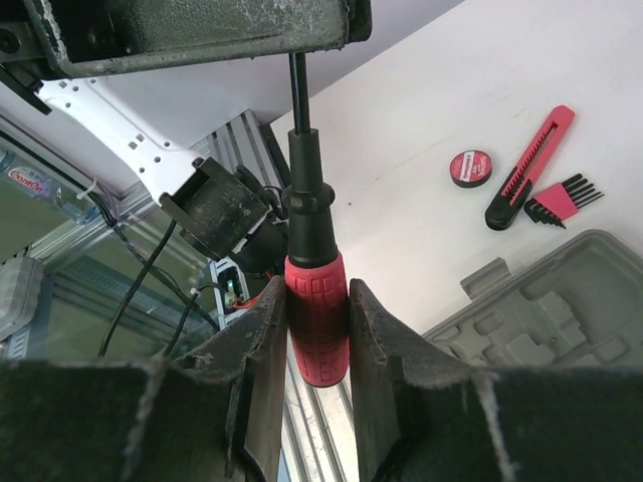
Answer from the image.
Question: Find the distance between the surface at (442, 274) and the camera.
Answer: 381 mm, roughly.

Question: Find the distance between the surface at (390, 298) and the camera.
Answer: 391 mm, roughly.

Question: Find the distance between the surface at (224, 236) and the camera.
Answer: 366 mm, roughly.

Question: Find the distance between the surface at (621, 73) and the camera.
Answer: 409 mm, roughly.

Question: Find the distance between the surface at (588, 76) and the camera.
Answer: 423 mm, roughly.

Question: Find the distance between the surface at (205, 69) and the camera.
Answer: 600 mm, roughly.

